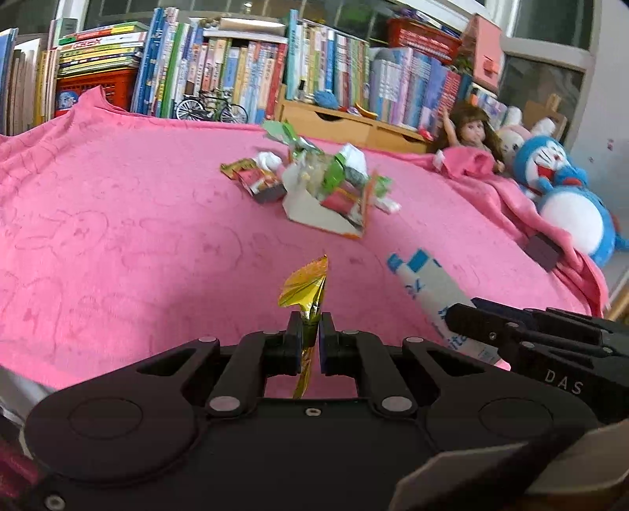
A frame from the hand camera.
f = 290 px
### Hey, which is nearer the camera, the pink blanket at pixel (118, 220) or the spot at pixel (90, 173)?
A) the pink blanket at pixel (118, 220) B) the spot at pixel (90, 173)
A

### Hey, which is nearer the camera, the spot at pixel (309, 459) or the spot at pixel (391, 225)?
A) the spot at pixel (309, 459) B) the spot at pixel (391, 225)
A

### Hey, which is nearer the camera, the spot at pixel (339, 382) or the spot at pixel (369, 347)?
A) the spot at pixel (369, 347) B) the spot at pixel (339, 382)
A

